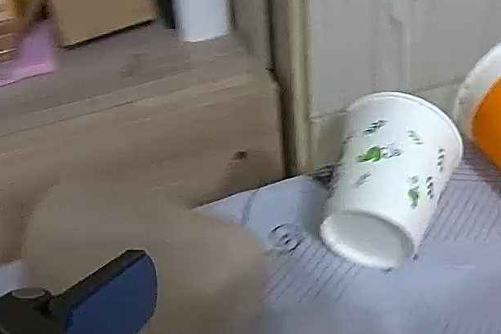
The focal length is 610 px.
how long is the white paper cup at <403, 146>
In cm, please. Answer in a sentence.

The overall length of the white paper cup at <403, 146> works out to 9.9 cm.

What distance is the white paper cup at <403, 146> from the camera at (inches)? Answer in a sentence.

From where the picture was taken, the white paper cup at <403, 146> is about 12.8 in away.

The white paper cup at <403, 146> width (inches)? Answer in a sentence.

From the image, the width of the white paper cup at <403, 146> is estimated at 2.3 in.

